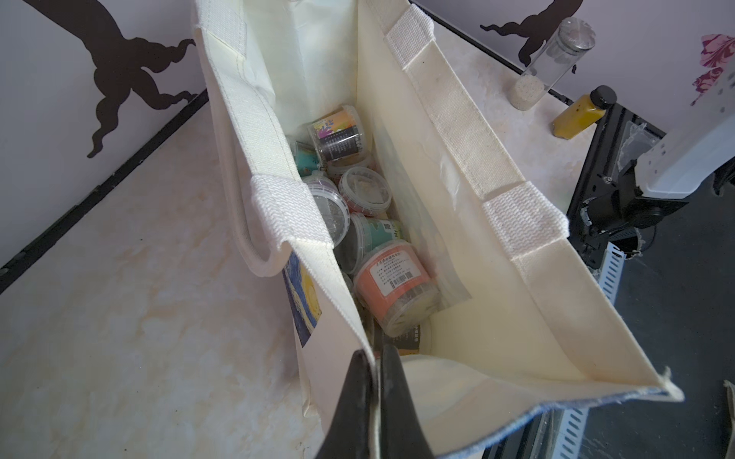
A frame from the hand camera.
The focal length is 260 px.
Question: What's the length of the vector from the surface at (x=471, y=129) to the surface at (x=148, y=72)? No need to be exact. Tell me briefly.
Answer: Close to 52 centimetres.

Question: depth of the surface at (x=148, y=72)
No need to be exact. Tell me briefly.
Answer: Approximately 42 centimetres.

Question: the surface at (x=477, y=86) vs the surface at (x=256, y=393), which is further away
Tell me briefly.
Answer: The surface at (x=477, y=86), I'd say.

Question: Next, the distance between the surface at (x=378, y=198) and the surface at (x=256, y=393). No need to be exact. Tell me briefly.
Answer: Estimated: 31 centimetres.

Question: Ranking the surface at (x=216, y=366) and the surface at (x=400, y=269) by distance from the camera, which comes out farther? Tell me briefly.
Answer: The surface at (x=216, y=366), by depth.

Question: As seen in the photo, which lies farther from the camera: the surface at (x=471, y=129) or the surface at (x=378, y=198)? Tell me briefly.
Answer: That's the surface at (x=378, y=198).

Question: I'm wondering how far the surface at (x=477, y=86) is from the surface at (x=400, y=269). No need to be exact. Tell me briefly.
Answer: Approximately 50 centimetres.

